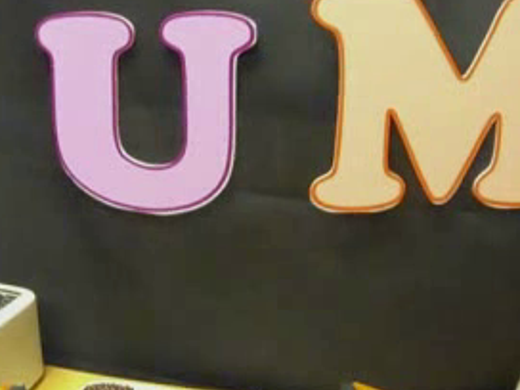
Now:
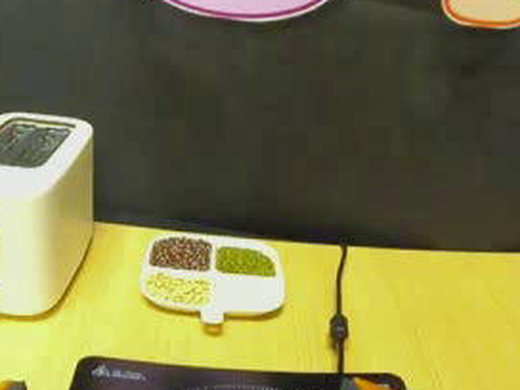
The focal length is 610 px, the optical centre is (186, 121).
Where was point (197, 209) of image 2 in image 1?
[140, 361]
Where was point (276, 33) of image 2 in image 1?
[182, 223]
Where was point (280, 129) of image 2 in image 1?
[191, 299]
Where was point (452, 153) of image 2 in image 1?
[349, 319]
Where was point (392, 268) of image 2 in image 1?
out of view
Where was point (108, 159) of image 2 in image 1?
[62, 320]
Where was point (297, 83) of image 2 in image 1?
[200, 261]
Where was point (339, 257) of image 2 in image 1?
out of view
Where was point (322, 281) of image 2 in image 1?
out of view
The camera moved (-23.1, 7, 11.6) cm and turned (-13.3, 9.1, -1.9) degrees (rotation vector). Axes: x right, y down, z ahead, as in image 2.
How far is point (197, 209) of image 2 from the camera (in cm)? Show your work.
In image 1: (140, 361)
Lens distortion: too large to triangulate
Depth by eye: about 73.3 cm
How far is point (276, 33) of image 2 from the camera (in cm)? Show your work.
In image 1: (182, 223)
Lens distortion: too large to triangulate
Depth by eye: about 64.4 cm
